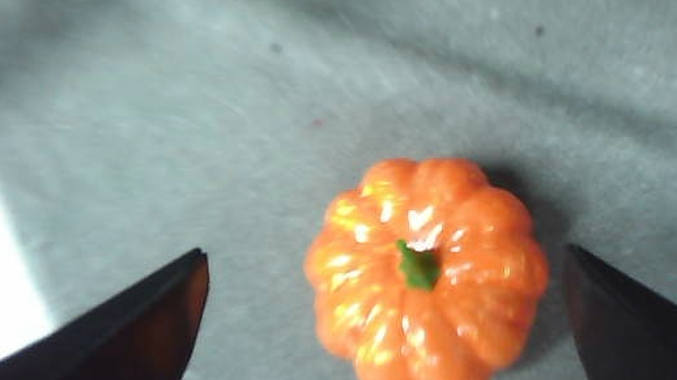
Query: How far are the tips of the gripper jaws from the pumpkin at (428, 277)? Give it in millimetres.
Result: 51 millimetres.
